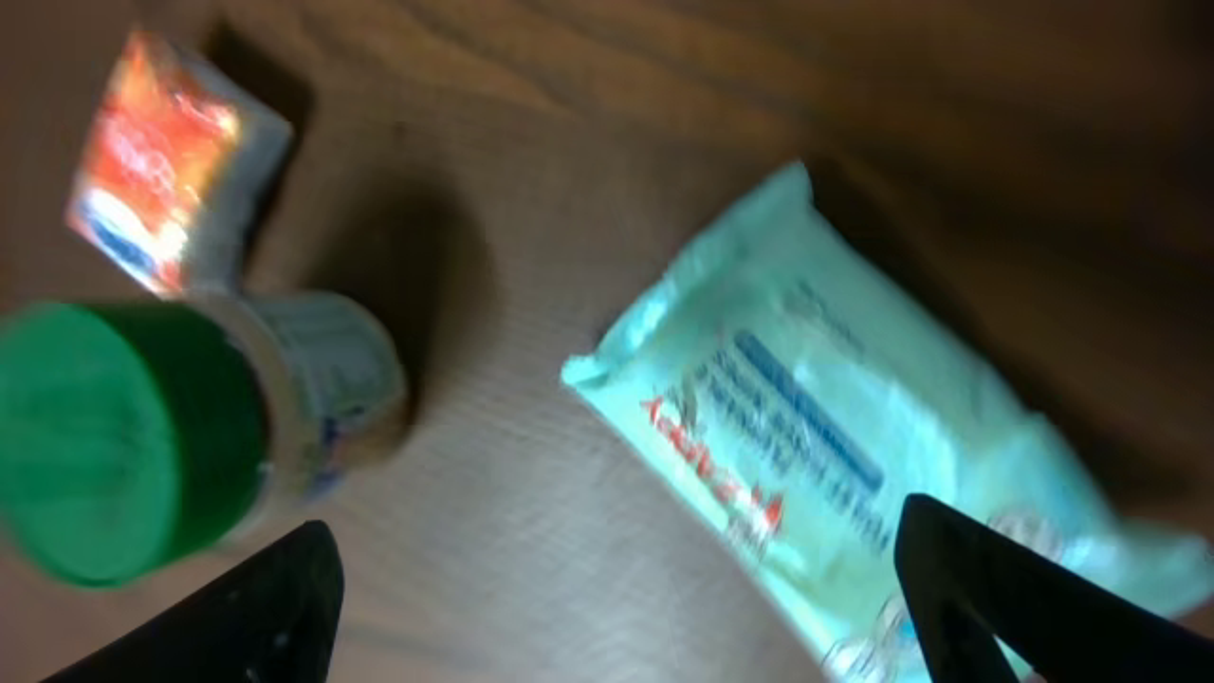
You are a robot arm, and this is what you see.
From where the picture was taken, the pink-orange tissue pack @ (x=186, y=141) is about 19.1 cm away.
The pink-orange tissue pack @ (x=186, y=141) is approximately 5.5 cm in width.
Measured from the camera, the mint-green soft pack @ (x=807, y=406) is 14.5 cm away.
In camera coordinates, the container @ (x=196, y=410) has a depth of 13.4 cm.
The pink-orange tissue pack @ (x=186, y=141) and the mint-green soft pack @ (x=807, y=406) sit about 20.0 cm from each other.
